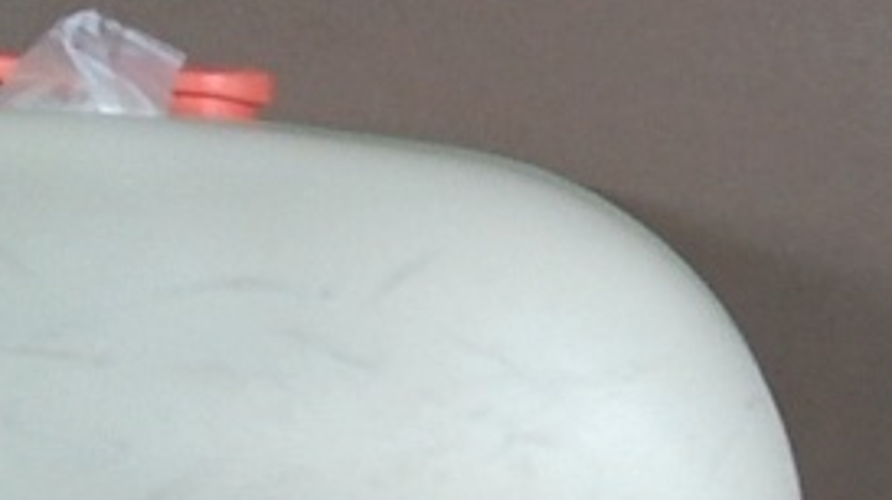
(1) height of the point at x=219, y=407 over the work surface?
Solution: 17.7 centimeters
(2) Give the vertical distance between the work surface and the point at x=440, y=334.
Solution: 17.5 centimeters
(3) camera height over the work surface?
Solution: 32.9 centimeters
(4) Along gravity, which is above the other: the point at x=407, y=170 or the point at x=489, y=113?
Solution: the point at x=407, y=170
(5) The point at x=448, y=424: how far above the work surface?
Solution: 17.7 centimeters
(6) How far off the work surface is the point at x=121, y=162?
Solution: 16.7 centimeters
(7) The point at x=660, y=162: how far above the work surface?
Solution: 0.0 centimeters
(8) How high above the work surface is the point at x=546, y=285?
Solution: 17.1 centimeters
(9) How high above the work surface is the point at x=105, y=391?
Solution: 17.7 centimeters
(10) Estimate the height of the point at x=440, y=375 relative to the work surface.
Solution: 17.7 centimeters
